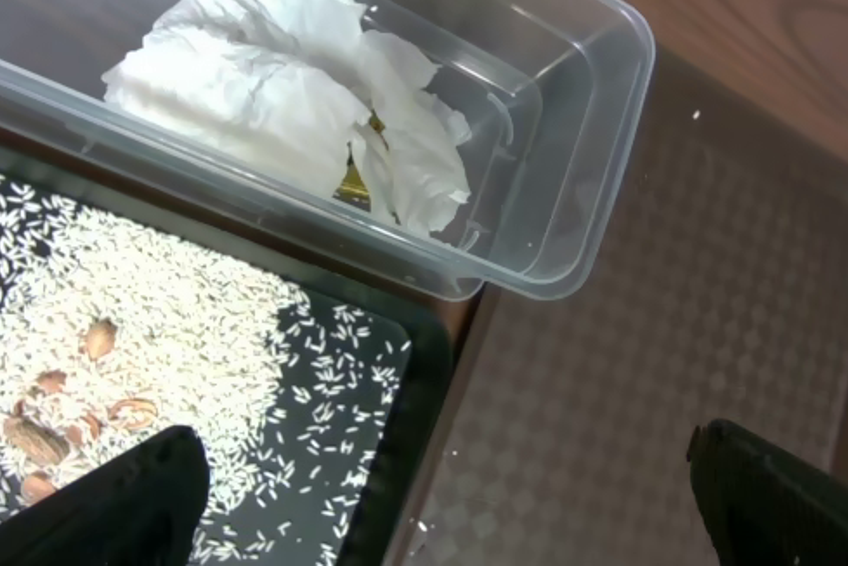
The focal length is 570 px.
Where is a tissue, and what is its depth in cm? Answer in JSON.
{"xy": [260, 73], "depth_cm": 22.0}
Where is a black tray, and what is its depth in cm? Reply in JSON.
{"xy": [403, 322], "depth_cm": 29.9}
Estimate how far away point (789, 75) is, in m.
0.41
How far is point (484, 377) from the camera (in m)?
0.31
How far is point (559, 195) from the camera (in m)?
0.25
